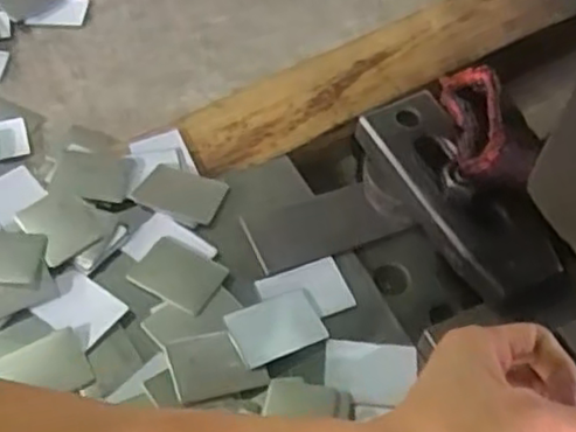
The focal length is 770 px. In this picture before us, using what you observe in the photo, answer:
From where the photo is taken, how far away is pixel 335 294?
436 millimetres

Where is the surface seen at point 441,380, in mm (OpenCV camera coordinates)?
(59, 63, 301)

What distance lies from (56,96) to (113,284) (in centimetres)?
21.6

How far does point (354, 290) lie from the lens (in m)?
0.442

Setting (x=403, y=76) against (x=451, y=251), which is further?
(x=403, y=76)

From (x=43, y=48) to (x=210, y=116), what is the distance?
0.606ft

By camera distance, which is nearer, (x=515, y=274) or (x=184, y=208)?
(x=515, y=274)

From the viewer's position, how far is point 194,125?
514 mm

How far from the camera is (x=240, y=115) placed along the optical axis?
518 mm

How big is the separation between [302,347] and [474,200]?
12.2 cm

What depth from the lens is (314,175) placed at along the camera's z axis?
1.725ft

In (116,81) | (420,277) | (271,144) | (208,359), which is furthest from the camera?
(116,81)

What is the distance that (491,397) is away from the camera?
291mm

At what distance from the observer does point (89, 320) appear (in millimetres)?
416

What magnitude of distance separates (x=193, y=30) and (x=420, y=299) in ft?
1.022

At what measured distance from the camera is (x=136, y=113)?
581mm

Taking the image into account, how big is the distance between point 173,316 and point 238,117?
15.9cm

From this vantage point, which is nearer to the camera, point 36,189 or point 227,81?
point 36,189

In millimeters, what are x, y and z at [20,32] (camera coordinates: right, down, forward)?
(-218, -150, 617)

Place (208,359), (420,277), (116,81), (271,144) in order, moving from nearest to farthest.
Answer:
(208,359) < (420,277) < (271,144) < (116,81)

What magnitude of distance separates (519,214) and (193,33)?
325mm

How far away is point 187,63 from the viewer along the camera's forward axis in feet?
1.980

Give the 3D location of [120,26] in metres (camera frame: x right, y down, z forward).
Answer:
(-0.137, -0.155, 0.623)
